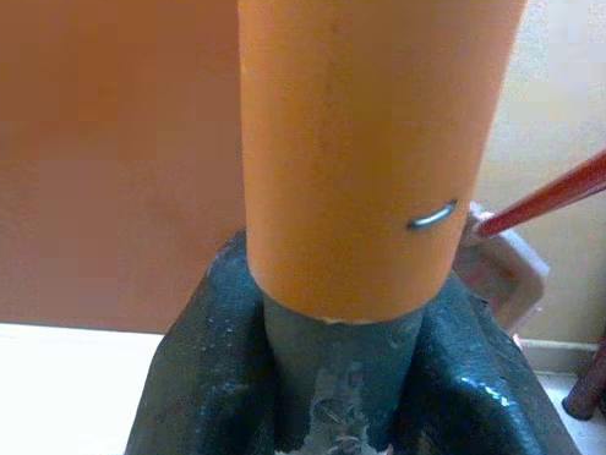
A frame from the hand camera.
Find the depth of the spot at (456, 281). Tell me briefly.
It's roughly 7.4 cm from the lens.
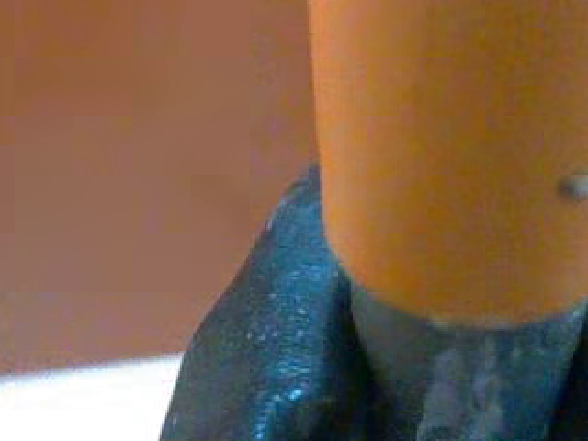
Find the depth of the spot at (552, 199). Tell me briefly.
It's roughly 5.8 cm from the lens.
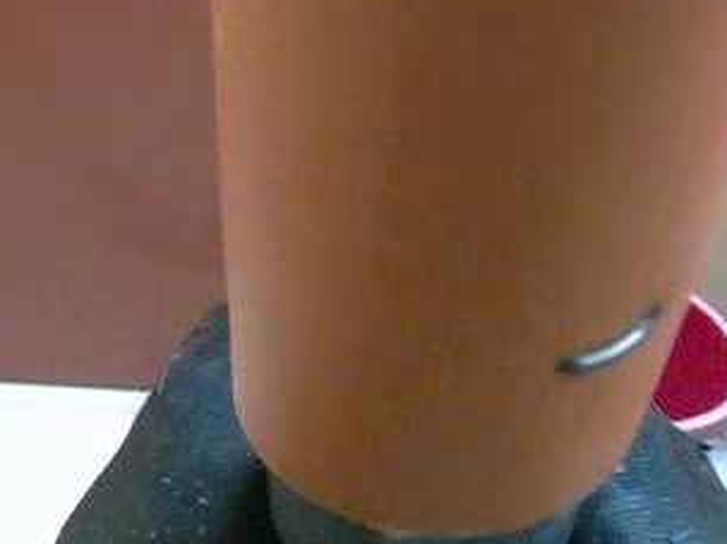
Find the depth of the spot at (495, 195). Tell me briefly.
It's roughly 5.5 cm from the lens.
